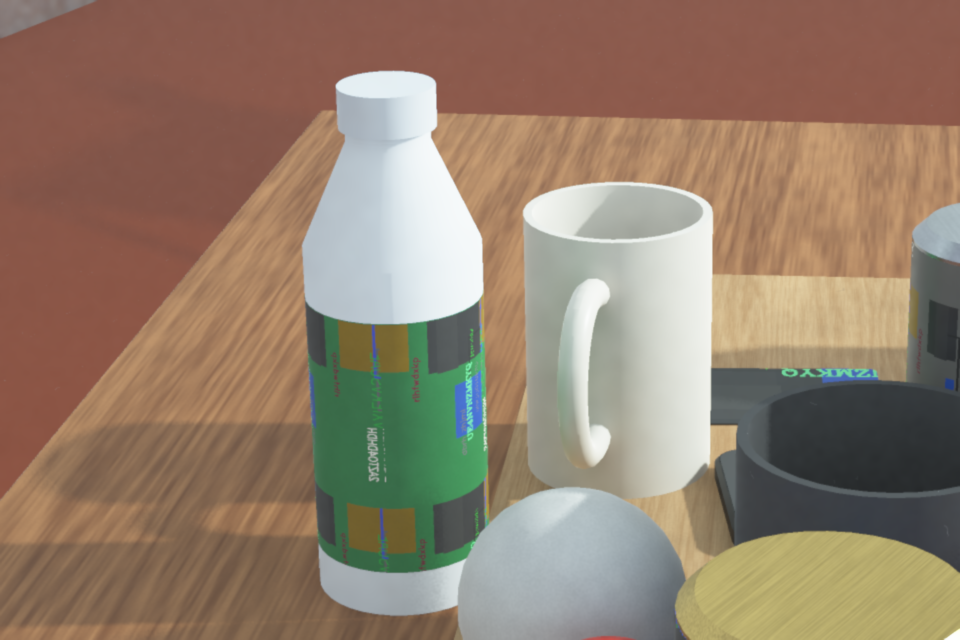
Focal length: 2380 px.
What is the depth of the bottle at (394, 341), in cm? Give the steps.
Real span ~ 17.0 cm
Endpoints: (386, 71), (404, 614)
Span in the image = sqrt((404 - 386)**2 + (614 - 71)**2) = 543 px
Distance from the camera = focal length * real span / span in the image = 2380 * 17.0 / 543 = 74.5 cm
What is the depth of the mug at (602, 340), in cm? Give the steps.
Real span ~ 6.4 cm
Endpoints: (526, 340), (710, 340)
Span in the image = 710 - 526 = 184 px
Distance from the camera = focal length * real span / span in the image = 2380 * 6.4 / 184 = 82.8 cm
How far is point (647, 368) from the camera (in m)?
0.811
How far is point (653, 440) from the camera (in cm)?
82.1
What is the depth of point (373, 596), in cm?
75.1
